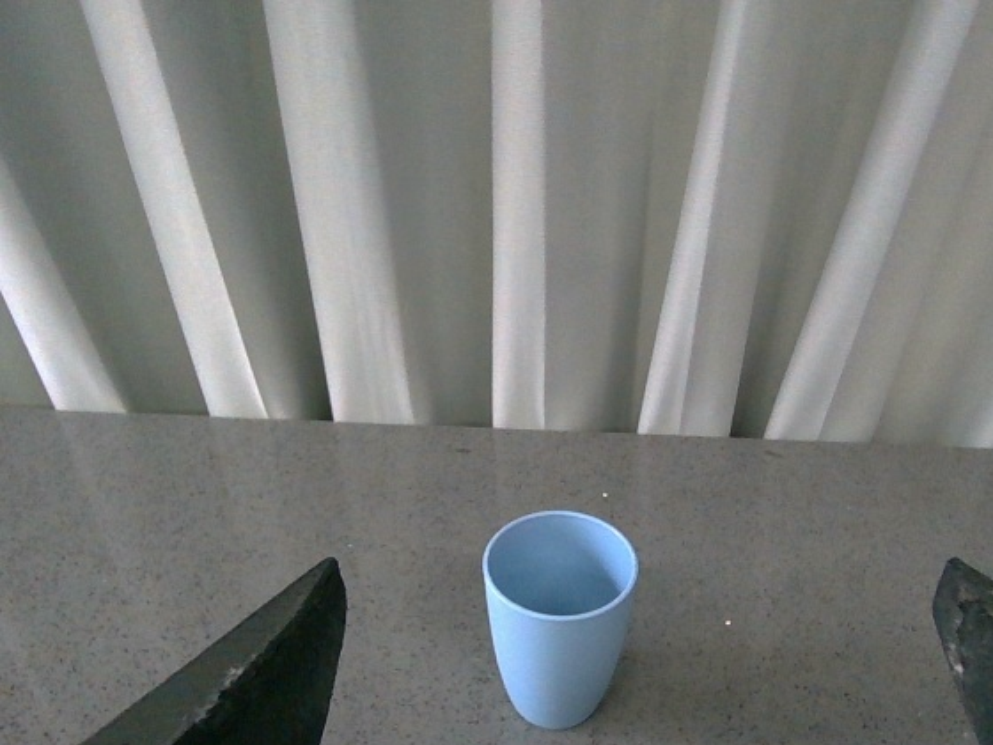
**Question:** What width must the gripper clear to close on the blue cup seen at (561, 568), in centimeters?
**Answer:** Looks like 6.7 cm.

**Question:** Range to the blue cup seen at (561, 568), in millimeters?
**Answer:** Somewhere near 401 mm.

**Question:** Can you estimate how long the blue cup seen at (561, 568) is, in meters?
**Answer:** around 0.118 m

